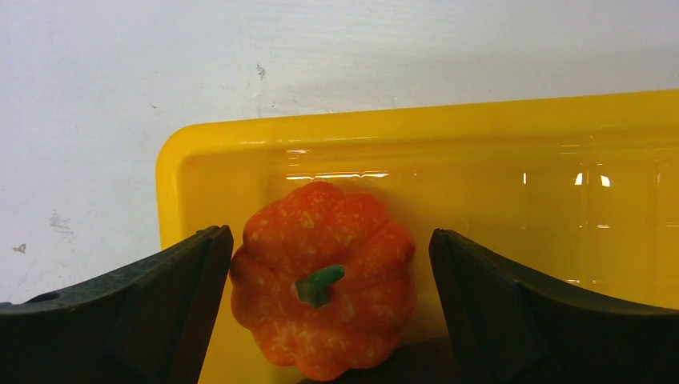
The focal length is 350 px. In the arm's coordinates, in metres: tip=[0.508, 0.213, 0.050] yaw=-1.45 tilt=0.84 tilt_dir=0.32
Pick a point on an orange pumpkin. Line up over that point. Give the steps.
Orange pumpkin: pixel (319, 295)
Spot straight below the gripper: (329, 234)
Gap right in the image ≈ 0.003 m
Gap up in the image ≈ -0.017 m
Image right, in the arm's axes = (cos(yaw), sin(yaw)) = (cos(-1.45), sin(-1.45)) = (0.121, -0.993)
Image up, in the arm's axes = (-sin(yaw), cos(yaw)) = (0.993, 0.121)
Move = gap right × image right + gap up × image up = 0.003 × (0.121, -0.993) + (-0.017) × (0.993, 0.121) = (-0.017, -0.005) m
New position = tip + move = (0.508, 0.213) + (-0.017, -0.005) = (0.491, 0.208) m
Length of the move = √((-0.017)² + (-0.005)²) = 0.018 m
Lined up before the move (within 0.02 m)? 0.018 < 0.02, so yes
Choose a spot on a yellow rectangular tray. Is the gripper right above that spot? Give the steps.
Yellow rectangular tray: pixel (540, 175)
Spot straight below the gripper: (329, 234)
Gap right in the image ≈ 0.093 m
Gap up in the image ≈ 0.025 m
Image right, in the arm's axes = (cos(yaw), sin(yaw)) = (cos(-1.45), sin(-1.45)) = (0.121, -0.993)
Image up, in the arm's axes = (-sin(yaw), cos(yaw)) = (0.993, 0.121)
Move = gap right × image right + gap up × image up = 0.093 × (0.121, -0.993) + 0.025 × (0.993, 0.121) = (0.036, -0.089) m
New position = tip + move = (0.508, 0.213) + (0.036, -0.089) = (0.544, 0.124) m
Length of the move = √(0.036² + (-0.089)²) = 0.096 m
Lined up (within 0.02 m)? 0.096 ≥ 0.02, so no
